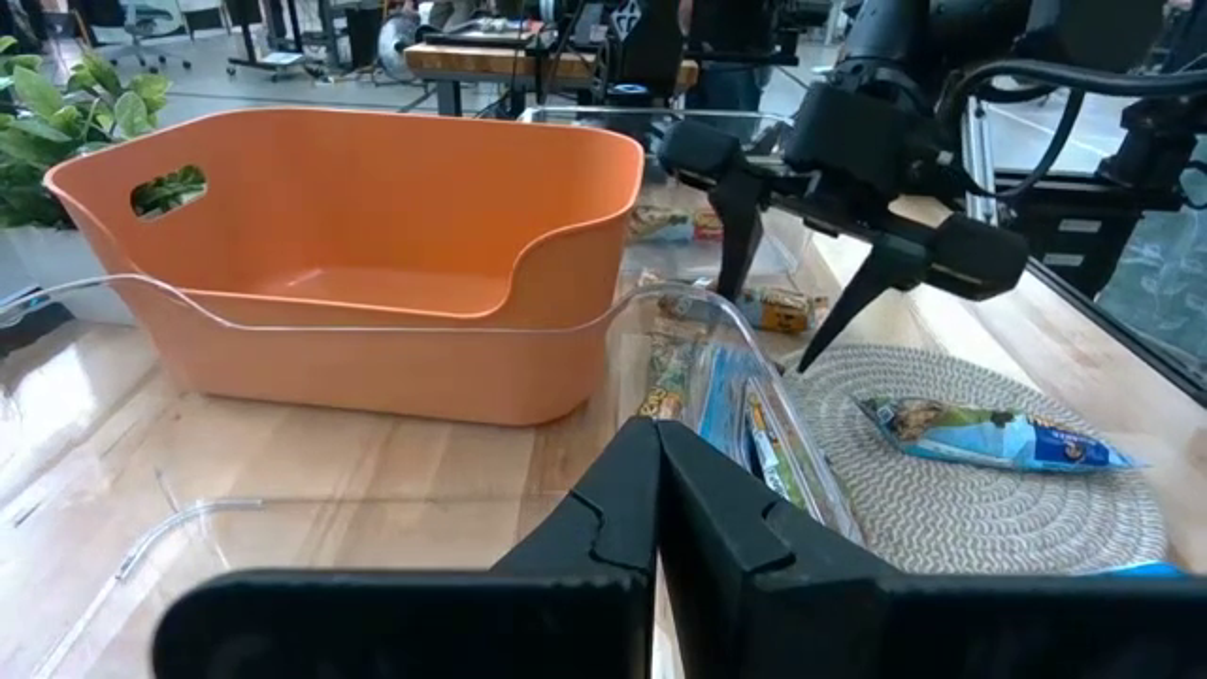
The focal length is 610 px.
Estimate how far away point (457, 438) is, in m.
0.31
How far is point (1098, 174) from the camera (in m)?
0.70
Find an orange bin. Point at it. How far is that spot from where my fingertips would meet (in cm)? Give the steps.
Where the fingertips would meet: pixel (665, 452), depth ~ 11.0 cm
Orange bin: pixel (396, 244), depth ~ 45.0 cm
Ahead = object depth - fingertip depth = 45.0 - 11.0 = 34.0 cm
Right of the fingertips ~ -16.6 cm
Down from the fingertips ~ -9.4 cm
Total distance = sqrt(ahead**2 + right**2 + down**2) = sqrt(34.0**2 + (-16.6)**2 + (-9.4)**2) = 39.0 cm
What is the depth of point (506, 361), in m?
0.28
